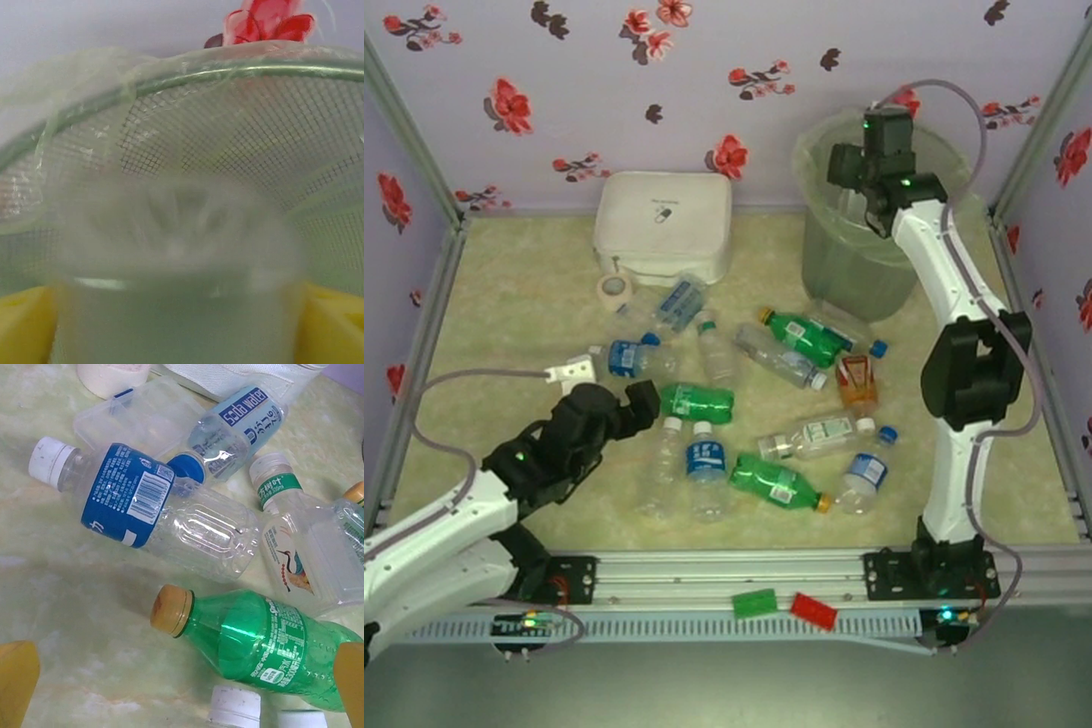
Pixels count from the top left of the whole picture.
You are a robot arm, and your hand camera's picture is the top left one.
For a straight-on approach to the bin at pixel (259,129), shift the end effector 47 millimeters right and 34 millimeters up.
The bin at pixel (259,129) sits 148 millimeters from the camera.
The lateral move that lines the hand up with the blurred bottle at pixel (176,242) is 4 millimeters right.
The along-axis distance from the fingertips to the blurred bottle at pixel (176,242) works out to 37 millimeters.
